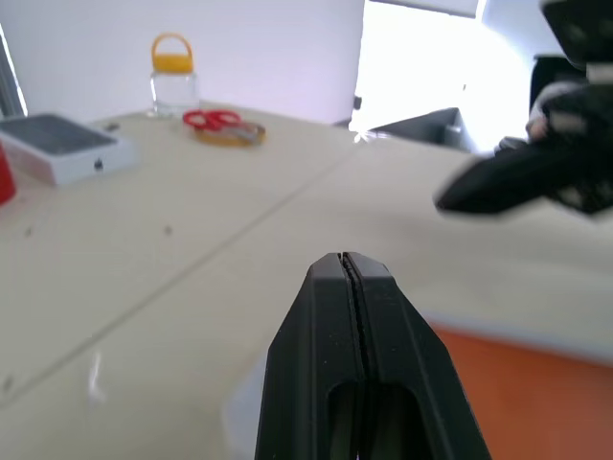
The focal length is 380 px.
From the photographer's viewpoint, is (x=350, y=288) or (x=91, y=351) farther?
(x=91, y=351)

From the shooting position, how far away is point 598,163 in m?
0.177

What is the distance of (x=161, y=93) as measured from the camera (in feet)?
2.003

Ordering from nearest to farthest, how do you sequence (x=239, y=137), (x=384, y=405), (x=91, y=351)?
(x=384, y=405) → (x=91, y=351) → (x=239, y=137)

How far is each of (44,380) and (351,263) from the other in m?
0.187

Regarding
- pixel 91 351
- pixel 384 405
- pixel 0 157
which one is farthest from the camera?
pixel 0 157

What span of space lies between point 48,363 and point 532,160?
0.869 feet

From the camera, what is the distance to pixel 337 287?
74 mm

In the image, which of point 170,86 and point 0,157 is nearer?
point 0,157

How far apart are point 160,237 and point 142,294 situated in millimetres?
74

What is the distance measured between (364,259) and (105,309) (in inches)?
8.10

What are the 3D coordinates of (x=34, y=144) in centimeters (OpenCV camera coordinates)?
(-29.5, -9.6, 40.5)

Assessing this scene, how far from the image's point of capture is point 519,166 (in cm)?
17.8

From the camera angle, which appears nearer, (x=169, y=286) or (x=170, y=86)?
(x=169, y=286)

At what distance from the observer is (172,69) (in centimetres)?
60.6

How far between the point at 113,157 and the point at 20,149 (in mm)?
92

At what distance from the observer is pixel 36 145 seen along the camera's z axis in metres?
0.403

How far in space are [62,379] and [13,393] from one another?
0.020 m

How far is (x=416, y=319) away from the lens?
0.069m

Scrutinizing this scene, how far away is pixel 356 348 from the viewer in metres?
0.062

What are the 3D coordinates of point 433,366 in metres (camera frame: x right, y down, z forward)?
(0.020, 0.022, 0.061)

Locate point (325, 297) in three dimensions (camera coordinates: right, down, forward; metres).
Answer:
(0.003, 0.012, 0.071)

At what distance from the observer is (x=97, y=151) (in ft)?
1.337
